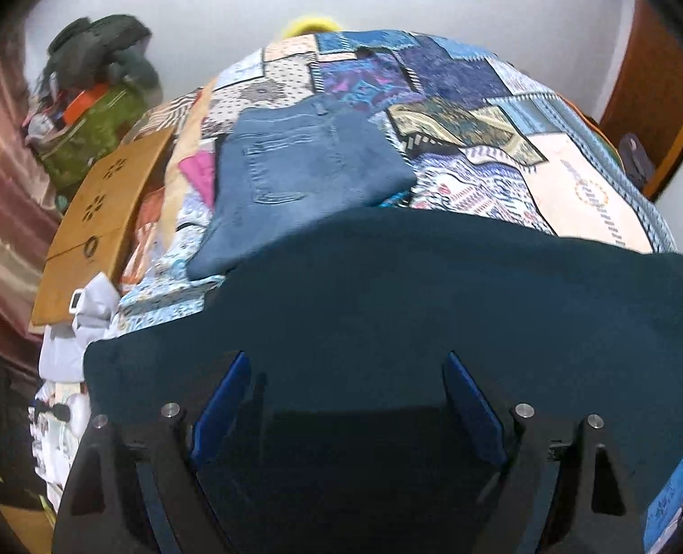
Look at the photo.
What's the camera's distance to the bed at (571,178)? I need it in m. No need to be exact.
0.26
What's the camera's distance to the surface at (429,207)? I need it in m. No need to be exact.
0.21
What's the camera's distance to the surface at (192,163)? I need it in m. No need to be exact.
0.36
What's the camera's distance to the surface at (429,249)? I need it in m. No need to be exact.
0.16
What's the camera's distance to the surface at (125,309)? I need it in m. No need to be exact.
0.24
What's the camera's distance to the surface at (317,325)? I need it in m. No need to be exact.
0.14
